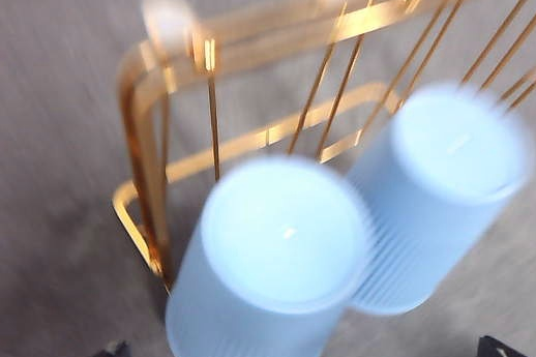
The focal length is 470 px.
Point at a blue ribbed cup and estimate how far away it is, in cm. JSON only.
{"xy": [448, 161], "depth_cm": 18.7}
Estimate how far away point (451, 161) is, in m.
0.187
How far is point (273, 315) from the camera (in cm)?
14.7
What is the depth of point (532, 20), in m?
0.465
